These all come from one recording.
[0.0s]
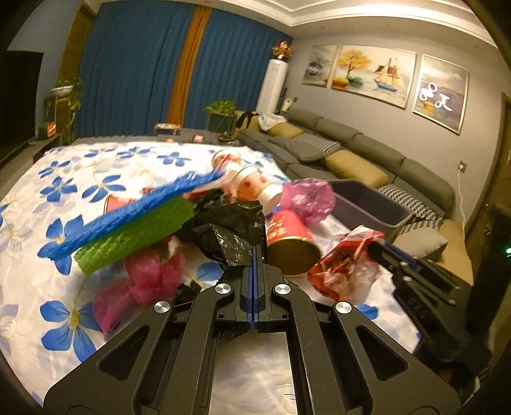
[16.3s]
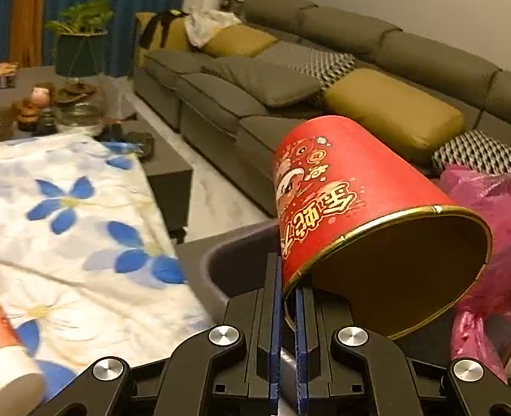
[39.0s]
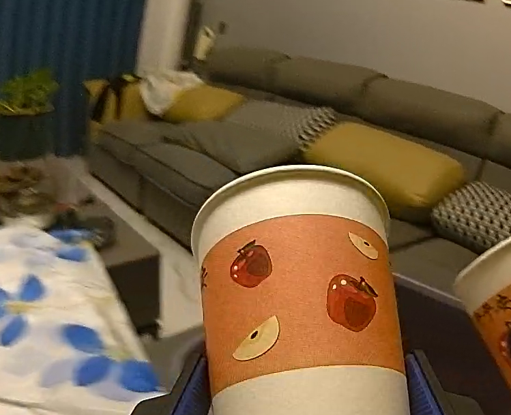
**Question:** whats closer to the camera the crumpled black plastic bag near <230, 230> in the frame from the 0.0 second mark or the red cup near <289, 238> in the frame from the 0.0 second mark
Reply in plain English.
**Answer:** The crumpled black plastic bag, by the look of it.

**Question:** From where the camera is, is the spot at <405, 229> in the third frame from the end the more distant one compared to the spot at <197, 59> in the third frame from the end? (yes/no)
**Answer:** No.

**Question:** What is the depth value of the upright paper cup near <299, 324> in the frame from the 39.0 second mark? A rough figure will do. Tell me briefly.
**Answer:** Somewhere near 4in.

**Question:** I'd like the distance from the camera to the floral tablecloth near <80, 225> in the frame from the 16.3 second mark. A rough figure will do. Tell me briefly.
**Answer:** 14in.

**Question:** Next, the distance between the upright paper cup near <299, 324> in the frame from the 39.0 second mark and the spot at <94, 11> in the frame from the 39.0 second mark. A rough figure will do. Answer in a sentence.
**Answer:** That's roughly 134in.

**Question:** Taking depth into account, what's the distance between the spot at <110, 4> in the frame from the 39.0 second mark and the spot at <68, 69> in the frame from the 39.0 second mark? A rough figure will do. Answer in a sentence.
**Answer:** They're about 24in apart.

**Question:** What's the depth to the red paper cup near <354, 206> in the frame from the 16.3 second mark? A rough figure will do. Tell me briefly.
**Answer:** Roughly 4in from the viewpoint.

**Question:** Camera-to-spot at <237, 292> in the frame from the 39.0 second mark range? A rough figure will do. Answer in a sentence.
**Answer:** It's 4in away.

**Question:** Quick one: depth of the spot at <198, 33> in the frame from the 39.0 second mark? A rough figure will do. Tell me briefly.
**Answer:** 126in from the camera.

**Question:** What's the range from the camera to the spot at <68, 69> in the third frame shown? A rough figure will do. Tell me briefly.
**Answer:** 113in from the camera.

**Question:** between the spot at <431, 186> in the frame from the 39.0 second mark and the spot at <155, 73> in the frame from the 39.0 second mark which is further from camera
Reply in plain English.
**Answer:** Probably the spot at <155, 73> in the frame from the 39.0 second mark.

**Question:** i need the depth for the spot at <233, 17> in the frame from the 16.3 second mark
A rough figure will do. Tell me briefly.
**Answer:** Estimated at 94in.

